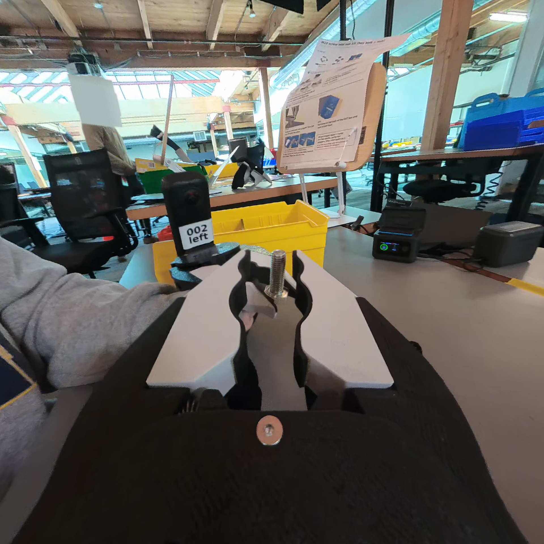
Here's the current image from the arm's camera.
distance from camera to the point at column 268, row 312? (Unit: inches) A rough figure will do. 6 inches
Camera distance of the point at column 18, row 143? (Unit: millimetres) 4659 millimetres
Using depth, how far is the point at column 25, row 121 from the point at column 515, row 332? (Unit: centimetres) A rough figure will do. 758 centimetres
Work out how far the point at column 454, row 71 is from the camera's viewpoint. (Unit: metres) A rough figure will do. 2.13 metres
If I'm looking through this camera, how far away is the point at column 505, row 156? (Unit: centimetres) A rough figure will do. 139 centimetres
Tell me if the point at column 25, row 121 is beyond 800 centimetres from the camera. No
